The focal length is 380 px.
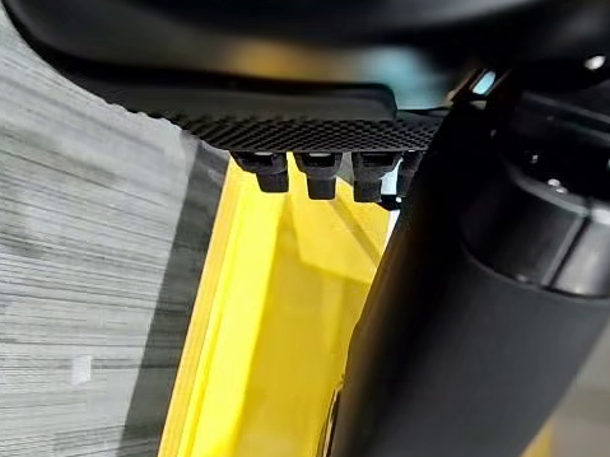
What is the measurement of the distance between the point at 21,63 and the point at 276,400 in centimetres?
61.1

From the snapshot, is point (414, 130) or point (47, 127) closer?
point (414, 130)

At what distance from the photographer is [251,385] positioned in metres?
0.614

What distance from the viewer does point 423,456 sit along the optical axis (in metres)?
0.070

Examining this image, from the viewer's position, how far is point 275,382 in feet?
2.146

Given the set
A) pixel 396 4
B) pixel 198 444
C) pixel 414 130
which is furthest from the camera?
pixel 198 444

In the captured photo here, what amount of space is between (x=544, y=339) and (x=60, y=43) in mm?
82

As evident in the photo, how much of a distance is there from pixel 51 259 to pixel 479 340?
2.140 feet

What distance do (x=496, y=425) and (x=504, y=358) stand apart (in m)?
0.016

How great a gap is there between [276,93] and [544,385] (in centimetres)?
6.3

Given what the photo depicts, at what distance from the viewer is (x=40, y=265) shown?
1.885ft

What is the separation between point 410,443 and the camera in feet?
0.226

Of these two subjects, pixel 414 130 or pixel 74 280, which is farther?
pixel 74 280

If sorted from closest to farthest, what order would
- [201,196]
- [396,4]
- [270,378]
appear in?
[396,4] → [270,378] → [201,196]

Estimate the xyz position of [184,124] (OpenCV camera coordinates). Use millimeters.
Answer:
(-27, -23, 89)

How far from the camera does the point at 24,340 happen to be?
22.35 inches

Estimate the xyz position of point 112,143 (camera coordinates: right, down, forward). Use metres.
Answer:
(-0.294, -0.130, 0.630)

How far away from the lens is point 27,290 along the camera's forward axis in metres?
0.567

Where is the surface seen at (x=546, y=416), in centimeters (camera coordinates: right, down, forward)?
(4.1, 3.2, 6.2)

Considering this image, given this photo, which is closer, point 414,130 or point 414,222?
point 414,222

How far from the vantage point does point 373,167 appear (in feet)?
0.500

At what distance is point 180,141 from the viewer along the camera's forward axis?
712 mm

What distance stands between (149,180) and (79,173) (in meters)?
0.102
